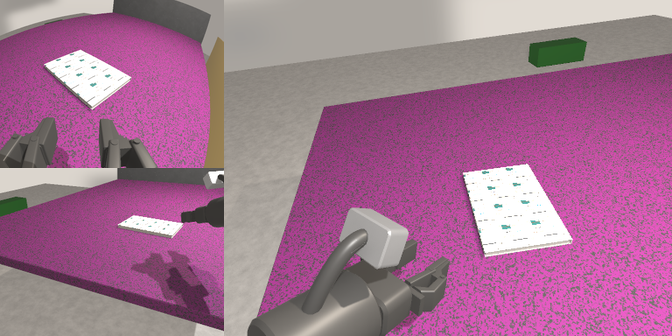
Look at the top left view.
- the surface at (181, 85) z-depth: 14 in
- d(the surface at (109, 67), the book at (87, 77)): 3 in
- nearer to lens (the book at (87, 77) / the surface at (28, 39)): The book at (87, 77)
- the surface at (109, 67) z distance from camera: 14 in
- range to the surface at (89, 39): 21 in
- the surface at (129, 64) depth (from camera): 16 in
